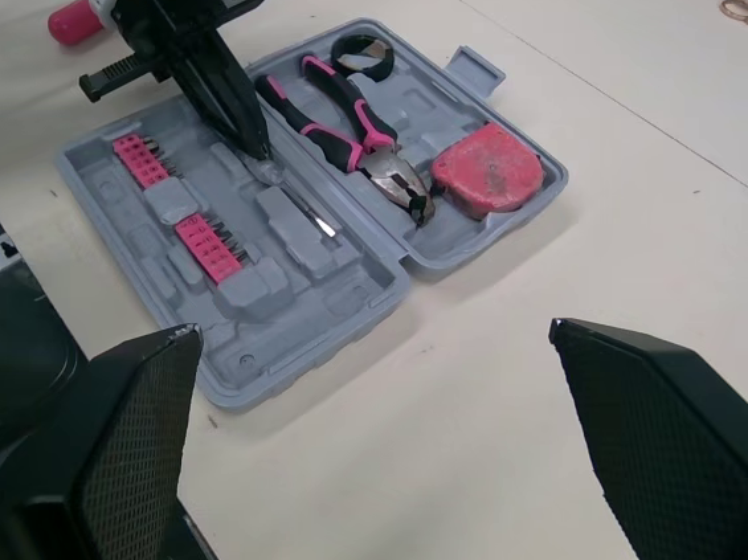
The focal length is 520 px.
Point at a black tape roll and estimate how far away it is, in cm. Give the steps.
Pixel: (360, 43)
Edge pixels: (331, 58), (393, 58)
Size in the image = 393 - 331 = 62 px
True size: about 4.4 cm
Depth = focal length * true size / size in the image = 520 * 4.4 / 62 = 36.9 cm
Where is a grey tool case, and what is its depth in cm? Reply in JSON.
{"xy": [311, 290], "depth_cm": 27.3}
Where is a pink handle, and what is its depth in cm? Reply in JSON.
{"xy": [73, 23], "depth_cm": 37.7}
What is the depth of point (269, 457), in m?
0.237
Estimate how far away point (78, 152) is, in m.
0.312
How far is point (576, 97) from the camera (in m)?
0.390
